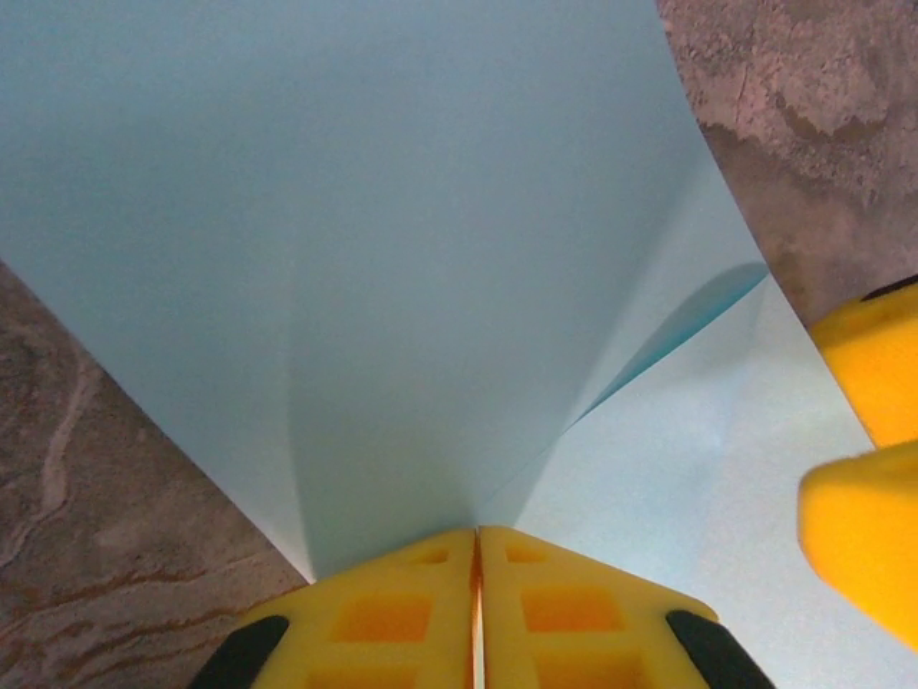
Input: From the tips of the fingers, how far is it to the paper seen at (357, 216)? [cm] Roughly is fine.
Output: From the end effector fingertips to the paper seen at (357, 216) it is 6 centimeters.
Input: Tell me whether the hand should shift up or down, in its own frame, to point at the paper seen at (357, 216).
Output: To aim directly at the paper seen at (357, 216), the end effector must shift, in its own frame, up.
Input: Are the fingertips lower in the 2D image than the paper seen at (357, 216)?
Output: Yes.
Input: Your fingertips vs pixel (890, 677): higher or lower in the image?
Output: In the image, the fingertips appear higher than pixel (890, 677).
